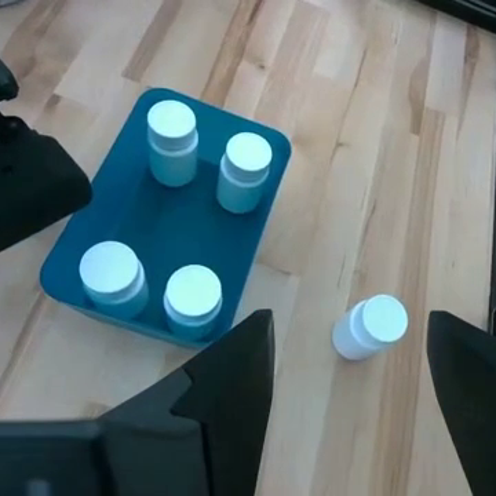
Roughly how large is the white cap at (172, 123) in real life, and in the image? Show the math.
True size ≈ 3.9 cm
Endpoints: (172, 101), (172, 150)
Size in pixels = 150 − 101 = 49 px
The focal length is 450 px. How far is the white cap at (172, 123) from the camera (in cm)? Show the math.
Distance = focal length × true size ÷ size in pixels = 450 × 3.9 ÷ 49 = 35.8 cm
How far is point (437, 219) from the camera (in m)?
0.463
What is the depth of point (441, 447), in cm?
37.2
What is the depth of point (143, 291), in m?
0.314
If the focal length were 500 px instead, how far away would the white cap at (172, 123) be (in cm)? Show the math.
Distance = focal length × true size ÷ size in pixels = 500 × 3.9 ÷ 49 = 39.8 cm
